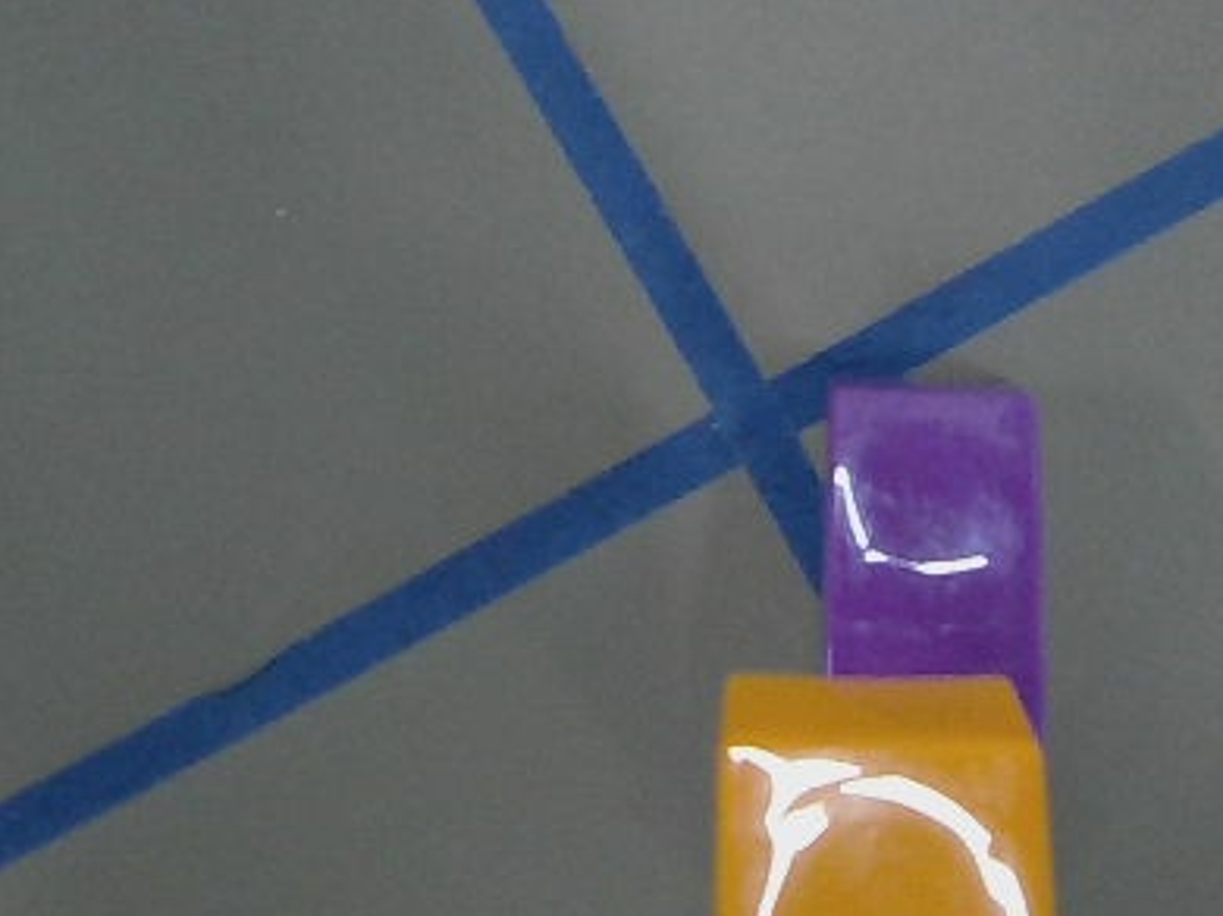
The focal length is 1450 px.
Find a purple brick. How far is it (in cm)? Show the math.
Location: (932, 537)
Edges: (826, 558), (1042, 558)
Apparent span = 1042 − 826 = 216 px
Real span ≈ 3.1 cm
Distance from the camera = focal length × real span / apparent span = 1450 × 3.1 / 216 = 20.8 cm
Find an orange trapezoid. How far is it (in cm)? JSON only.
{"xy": [879, 854], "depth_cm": 14.7}
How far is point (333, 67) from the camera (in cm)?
23.9
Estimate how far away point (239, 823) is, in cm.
24.2
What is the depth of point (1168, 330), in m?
0.233
